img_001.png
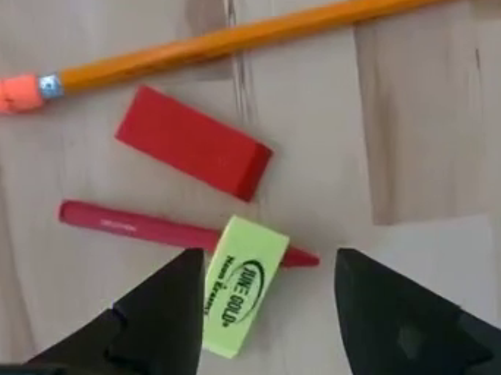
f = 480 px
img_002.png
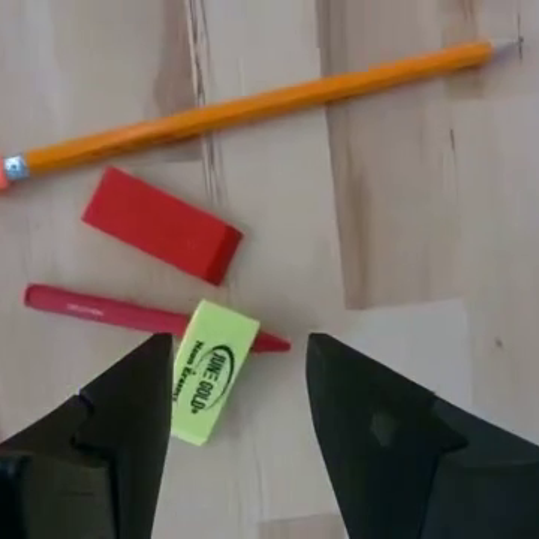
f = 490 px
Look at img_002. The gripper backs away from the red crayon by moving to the right.
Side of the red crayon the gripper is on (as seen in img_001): right
